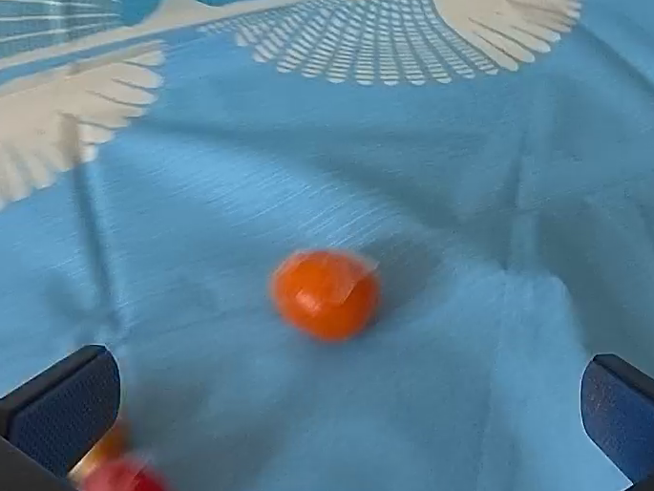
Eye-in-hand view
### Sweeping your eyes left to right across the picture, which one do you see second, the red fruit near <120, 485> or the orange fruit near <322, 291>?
The orange fruit

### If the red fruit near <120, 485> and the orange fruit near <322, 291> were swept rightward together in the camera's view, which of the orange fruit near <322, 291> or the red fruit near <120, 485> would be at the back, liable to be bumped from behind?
The red fruit

